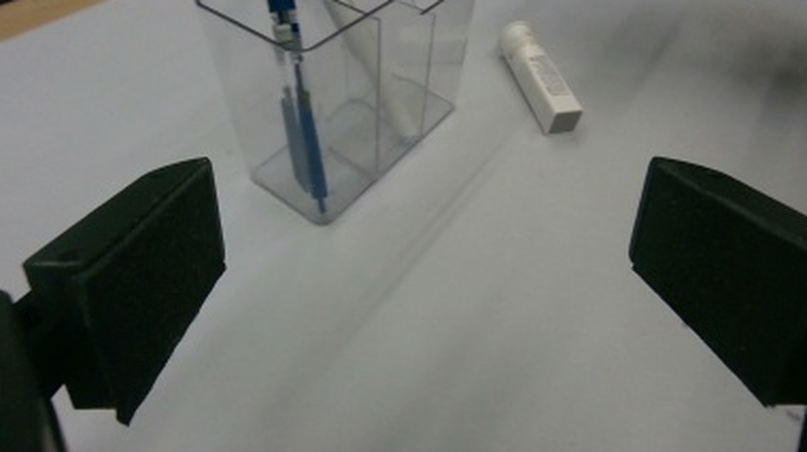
Question: Find the true width of the small white plastic tube at (548, 96). Give it in mm.
Answer: 24 mm.

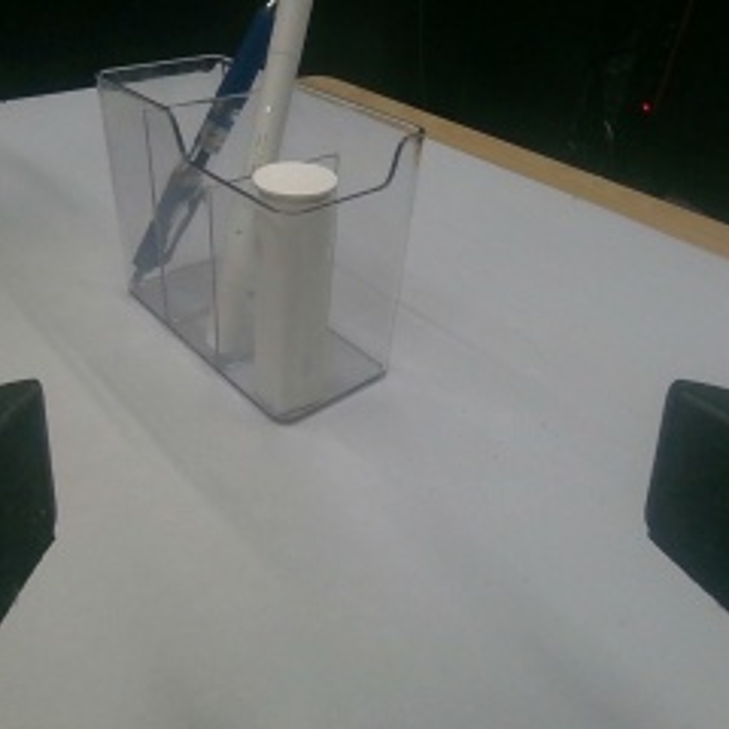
Question: Find the true width of the white cylinder at (296, 229).
Options: 25 mm | 13 mm
Answer: 25 mm

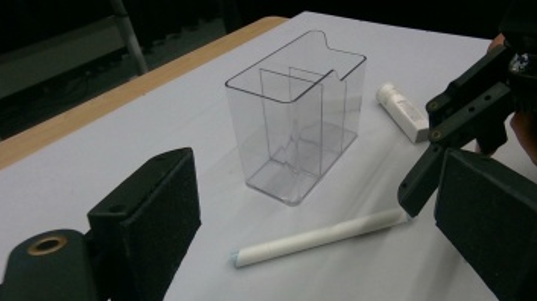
Question: Find the true width of the organizer.
Options: 70 mm | 147 mm
Answer: 147 mm

